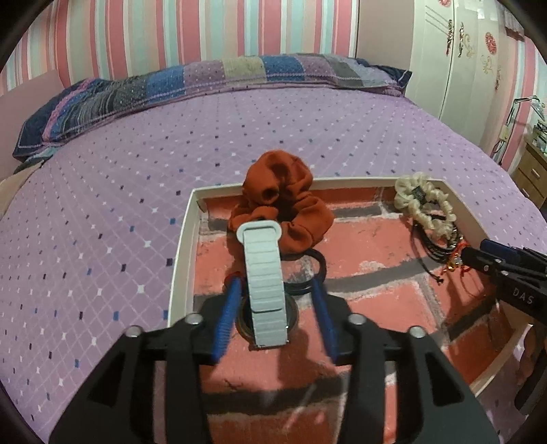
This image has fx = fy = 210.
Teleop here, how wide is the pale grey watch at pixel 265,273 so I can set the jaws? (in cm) 2.1 centimetres.
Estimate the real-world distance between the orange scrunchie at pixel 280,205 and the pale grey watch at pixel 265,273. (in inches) 3.1 inches.
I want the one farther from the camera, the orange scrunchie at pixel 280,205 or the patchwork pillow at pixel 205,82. The patchwork pillow.
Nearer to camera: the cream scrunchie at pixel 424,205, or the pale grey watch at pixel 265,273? The pale grey watch.
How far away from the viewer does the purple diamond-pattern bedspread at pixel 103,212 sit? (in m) 0.220 metres.
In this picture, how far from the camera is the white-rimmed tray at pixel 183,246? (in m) 0.151 metres.
